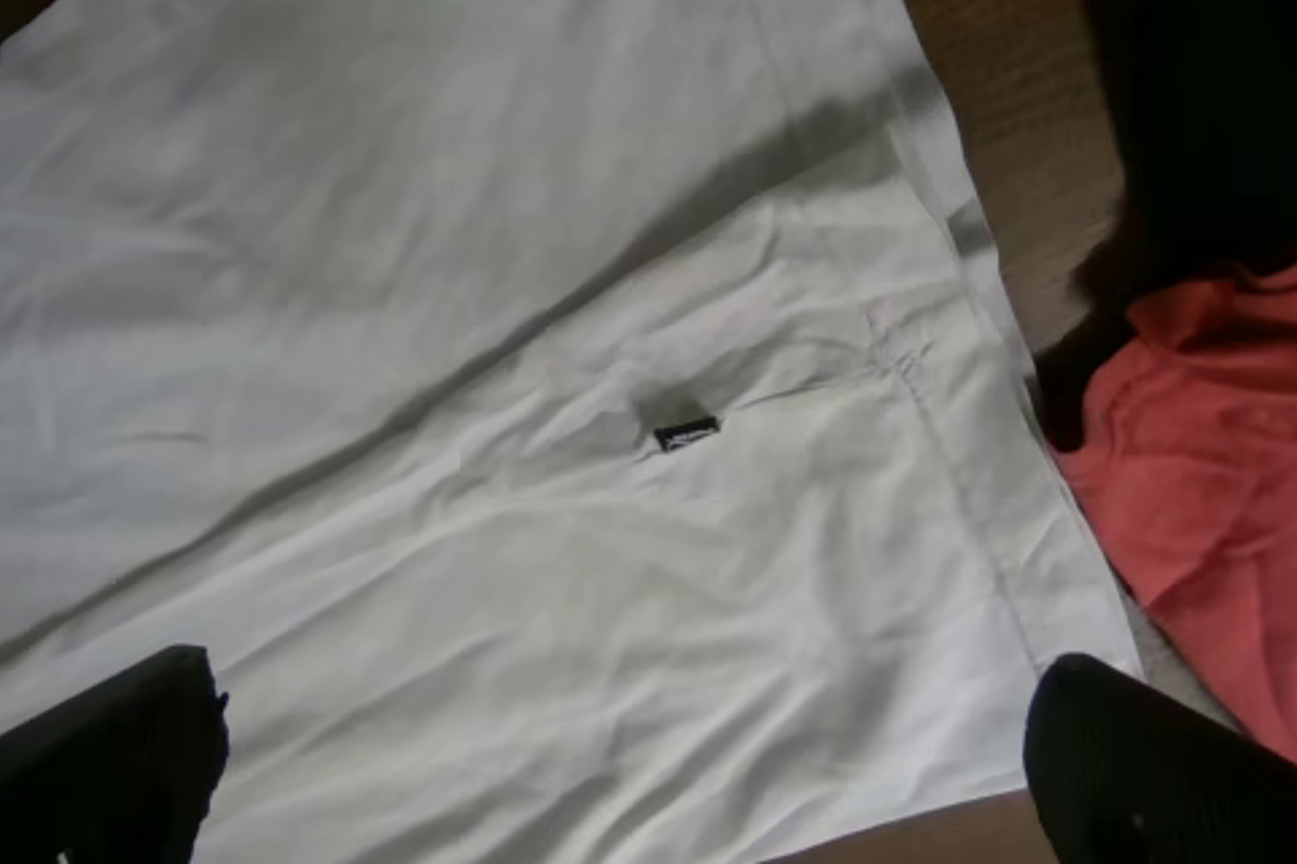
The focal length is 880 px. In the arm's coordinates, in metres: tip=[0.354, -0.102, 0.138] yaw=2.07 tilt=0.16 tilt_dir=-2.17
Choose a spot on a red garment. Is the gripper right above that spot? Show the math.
Red garment: at (1282, 469)
Where the gripper would land: (668, 356)
Offset right in the image ≈ 0.154 m
Offset up in the image ≈ -0.021 m
Image right, in the arm's axes = (cos(yaw), sin(yaw)) = (cos(2.07), sin(2.07)) = (-0.479, 0.878)
Image up, in the arm's axes = (-sin(yaw), cos(yaw)) = (-0.878, -0.479)
Move = offset right · image right + offset up · image up = 0.154 · (-0.479, 0.878) + (-0.021) · (-0.878, -0.479) = (-0.055, 0.145) m
New position = tip + move = (0.354, -0.102) + (-0.055, 0.145) = (0.299, 0.043) m
Distance to move = √((-0.055)² + 0.145²) = 0.155 m
Lined up (within 0.02 m)? 0.155 ≥ 0.02, so no
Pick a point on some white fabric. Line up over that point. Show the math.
White fabric: at (181, 407)
Where the gripper would land: (668, 356)
Offset right in the image ≈ -0.139 m
Offset up in the image ≈ -0.020 m
Image right, in the arm's axes = (cos(yaw), sin(yaw)) = (cos(2.07), sin(2.07)) = (-0.479, 0.878)
Image up, in the arm's axes = (-sin(yaw), cos(yaw)) = (-0.878, -0.479)
Move = offset right · image right + offset up · image up = -0.139 · (-0.479, 0.878) + (-0.020) · (-0.878, -0.479) = (0.084, -0.112) m
New position = tip + move = (0.354, -0.102) + (0.084, -0.112) = (0.438, -0.214) m
Distance to move = √(0.084² + (-0.112)²) = 0.140 m
Lined up already (within 0.02 m)? 0.140 ≥ 0.02, so no
